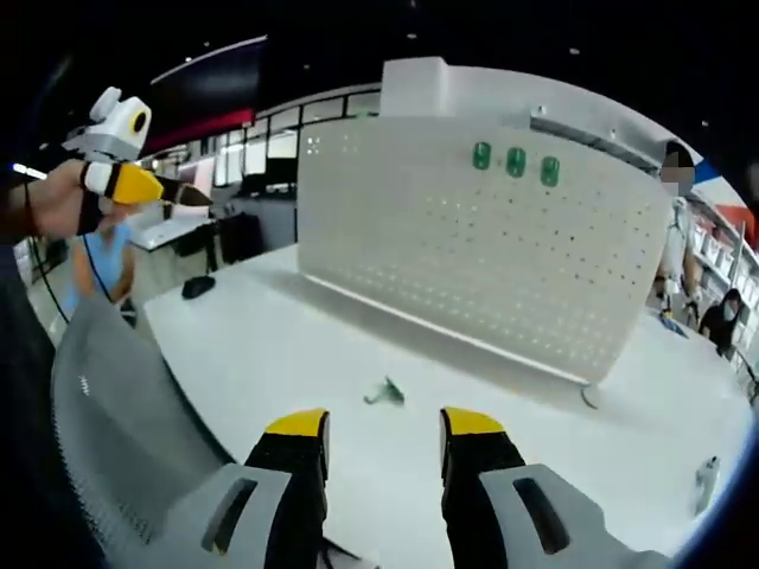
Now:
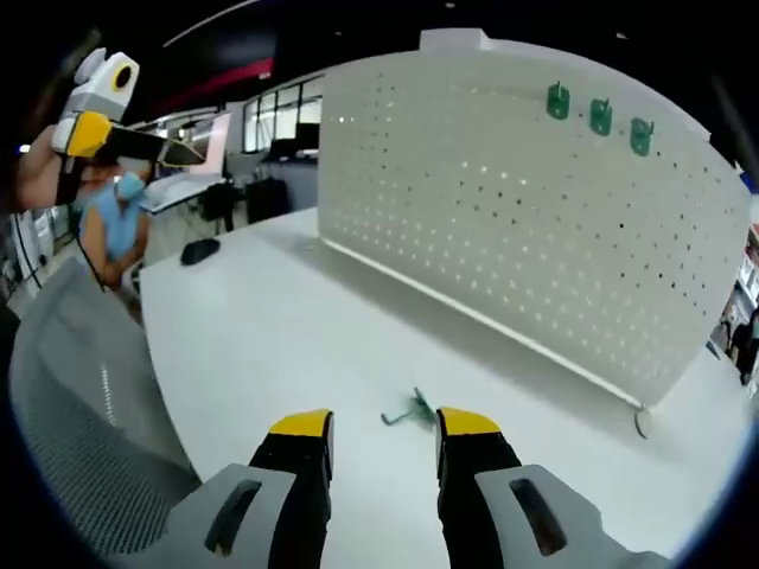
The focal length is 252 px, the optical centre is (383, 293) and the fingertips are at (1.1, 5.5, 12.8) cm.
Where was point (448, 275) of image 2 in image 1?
[409, 297]
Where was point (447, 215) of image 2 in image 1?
[405, 250]
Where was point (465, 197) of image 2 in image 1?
[419, 234]
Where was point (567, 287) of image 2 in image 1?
[510, 299]
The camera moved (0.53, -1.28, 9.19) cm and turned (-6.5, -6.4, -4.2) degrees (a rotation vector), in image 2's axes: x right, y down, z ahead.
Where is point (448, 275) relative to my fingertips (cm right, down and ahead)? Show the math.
Same point in image 1: (409, 297)
Lens distortion: small
Without the rotation = (409, 297) rotated by (6.5, 6.4, 4.2) degrees = (439, 271)
Parallax in x = 439 − 448 = -9 px, too small to triangulate
Estimated depth ≈ 35.8 cm
Right of the camera ≈ 9.4 cm
Down from the camera ≈ -2.6 cm
From the fingertips = (right, down, depth) − fingertips = (9.4, -2.6, 35.8) − (1.1, 5.5, 12.8) = (8.3, -8.1, 23.0) cm
Would the fingertips close on that exact spot? no
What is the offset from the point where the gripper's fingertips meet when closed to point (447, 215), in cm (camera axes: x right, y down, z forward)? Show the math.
Same point in image 1: (405, 250)
Lens distortion: small
Without the rotation = (405, 250) rotated by (6.5, 6.4, 4.2) degrees = (439, 222)
Parallax in x = 439 − 447 = -8 px, too small to triangulate
Estimated depth ≈ 32.0 cm
Right of the camera ≈ 8.6 cm
Down from the camera ≈ -10.6 cm
From the fingertips = (right, down, depth) − fingertips = (8.6, -10.6, 32.0) − (1.1, 5.5, 12.8) = (7.5, -16.1, 19.2) cm
Would the fingertips close on that exact spot? no
